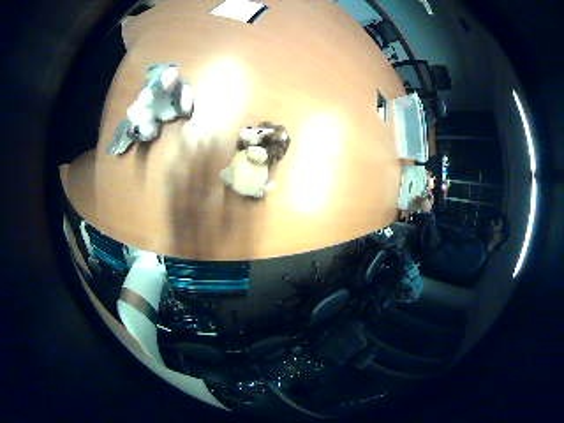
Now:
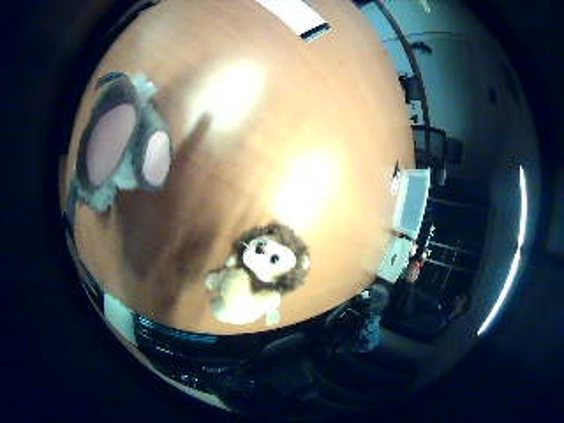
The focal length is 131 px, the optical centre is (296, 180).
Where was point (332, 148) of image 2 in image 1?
[293, 78]
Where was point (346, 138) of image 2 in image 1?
[304, 71]
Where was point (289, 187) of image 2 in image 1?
[267, 104]
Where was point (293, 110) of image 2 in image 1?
[255, 62]
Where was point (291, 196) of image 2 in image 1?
[270, 110]
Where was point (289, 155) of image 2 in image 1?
[261, 86]
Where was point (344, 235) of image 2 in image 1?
[335, 147]
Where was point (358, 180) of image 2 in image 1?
[330, 100]
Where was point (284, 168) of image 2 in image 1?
[259, 93]
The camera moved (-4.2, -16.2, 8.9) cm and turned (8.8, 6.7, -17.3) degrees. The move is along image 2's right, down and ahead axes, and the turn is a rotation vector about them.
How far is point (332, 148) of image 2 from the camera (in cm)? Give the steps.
Same point in image 1: (293, 78)
Lens distortion: too large to triangulate
Estimated depth ≈ 25.8 cm
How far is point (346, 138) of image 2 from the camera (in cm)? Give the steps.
Same point in image 1: (304, 71)
Lens distortion: too large to triangulate
Estimated depth ≈ 28.4 cm
